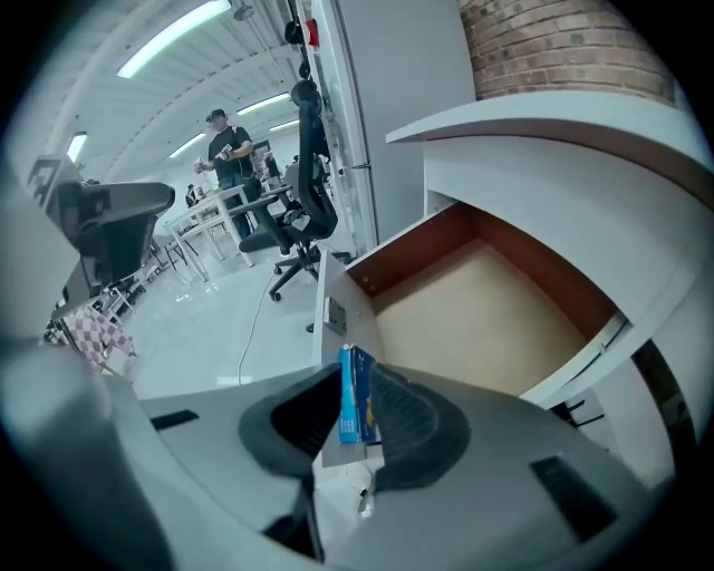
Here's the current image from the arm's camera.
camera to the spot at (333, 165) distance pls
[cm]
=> 92.4 centimetres
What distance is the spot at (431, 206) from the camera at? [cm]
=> 26.5 centimetres
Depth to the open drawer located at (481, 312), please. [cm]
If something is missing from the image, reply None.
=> 21.3 centimetres
